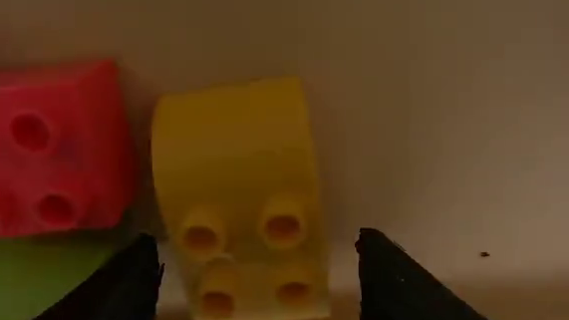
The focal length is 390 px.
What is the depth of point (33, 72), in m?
0.083
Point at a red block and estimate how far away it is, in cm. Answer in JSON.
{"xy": [34, 157], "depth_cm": 7.2}
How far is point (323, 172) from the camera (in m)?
0.096
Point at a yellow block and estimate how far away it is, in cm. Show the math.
Pixel: (235, 169)
Endpoints: (163, 217), (318, 195)
Size in pixels = √((318 - 163)² + (217 - 195)²) = 157 px
True size ≈ 3.1 cm
Depth = focal length × true size / size in pixels = 390 × 3.1 / 157 = 7.7 cm
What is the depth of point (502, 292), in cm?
10.9
